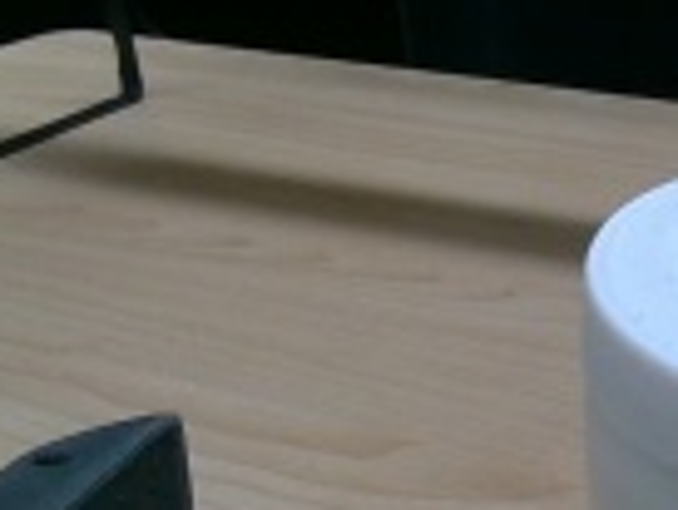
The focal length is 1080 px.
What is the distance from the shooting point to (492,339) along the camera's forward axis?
37.7 cm

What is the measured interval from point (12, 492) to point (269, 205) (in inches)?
16.67

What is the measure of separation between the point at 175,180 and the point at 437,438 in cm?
25.1

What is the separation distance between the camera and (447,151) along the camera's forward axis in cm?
54.8

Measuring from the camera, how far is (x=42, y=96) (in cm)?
63.8

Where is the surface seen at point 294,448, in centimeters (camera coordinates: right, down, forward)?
(-1.2, 5.8, 33.1)

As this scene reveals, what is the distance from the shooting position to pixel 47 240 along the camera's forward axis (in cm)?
49.2

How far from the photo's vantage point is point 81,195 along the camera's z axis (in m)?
0.535

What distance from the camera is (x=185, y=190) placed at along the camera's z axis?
529mm

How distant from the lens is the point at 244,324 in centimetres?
40.7

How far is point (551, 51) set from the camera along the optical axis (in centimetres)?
205.6

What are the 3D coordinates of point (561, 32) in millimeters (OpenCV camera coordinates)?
(427, -428, 2077)

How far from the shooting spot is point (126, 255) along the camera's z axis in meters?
0.473

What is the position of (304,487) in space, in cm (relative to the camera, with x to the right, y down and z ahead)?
(-0.9, 6.6, 31.3)
